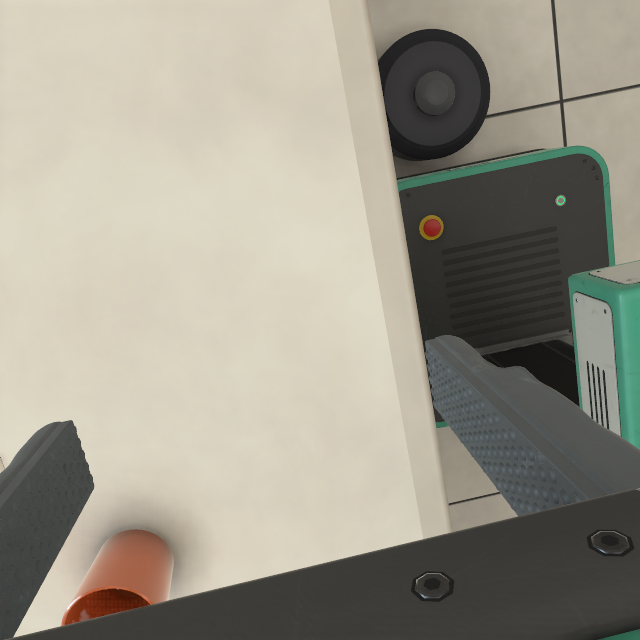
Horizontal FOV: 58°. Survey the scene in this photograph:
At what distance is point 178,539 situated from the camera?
54.5 cm

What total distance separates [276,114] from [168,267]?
0.15 metres

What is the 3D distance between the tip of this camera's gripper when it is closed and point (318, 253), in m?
0.32

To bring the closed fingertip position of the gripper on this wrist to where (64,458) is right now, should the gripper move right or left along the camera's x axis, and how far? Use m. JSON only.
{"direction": "left", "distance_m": 0.053}

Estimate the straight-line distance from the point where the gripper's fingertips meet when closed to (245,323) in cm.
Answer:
32.4

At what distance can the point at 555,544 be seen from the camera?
0.07m

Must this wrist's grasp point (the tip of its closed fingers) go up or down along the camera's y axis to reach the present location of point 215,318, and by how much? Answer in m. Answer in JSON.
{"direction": "up", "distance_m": 0.031}

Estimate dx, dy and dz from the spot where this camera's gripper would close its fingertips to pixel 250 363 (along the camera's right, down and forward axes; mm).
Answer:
(-42, 9, 328)

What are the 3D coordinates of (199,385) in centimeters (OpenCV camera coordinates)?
(-10.7, 5.8, 51.1)

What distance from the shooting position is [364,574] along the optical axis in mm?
68

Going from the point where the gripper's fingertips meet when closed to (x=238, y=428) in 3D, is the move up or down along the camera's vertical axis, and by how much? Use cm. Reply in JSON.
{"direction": "down", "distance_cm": 6.9}

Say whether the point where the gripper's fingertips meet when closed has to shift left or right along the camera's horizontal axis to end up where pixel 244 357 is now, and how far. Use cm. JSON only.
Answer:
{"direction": "left", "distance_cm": 4.8}

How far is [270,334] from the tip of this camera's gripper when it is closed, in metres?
0.33

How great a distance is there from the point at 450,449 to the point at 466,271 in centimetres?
57.5

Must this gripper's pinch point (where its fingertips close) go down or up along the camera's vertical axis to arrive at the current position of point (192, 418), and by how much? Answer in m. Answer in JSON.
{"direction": "down", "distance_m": 0.059}

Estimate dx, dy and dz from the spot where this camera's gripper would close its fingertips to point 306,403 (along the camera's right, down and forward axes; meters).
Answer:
(0.007, 0.046, 0.342)

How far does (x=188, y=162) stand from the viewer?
0.47 meters

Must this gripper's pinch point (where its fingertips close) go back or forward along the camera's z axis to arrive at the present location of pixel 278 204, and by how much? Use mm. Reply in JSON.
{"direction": "forward", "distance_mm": 298}

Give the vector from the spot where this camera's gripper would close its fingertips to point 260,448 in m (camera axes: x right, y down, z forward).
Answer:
(-0.036, 0.089, 0.348)

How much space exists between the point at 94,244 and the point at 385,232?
0.797 feet
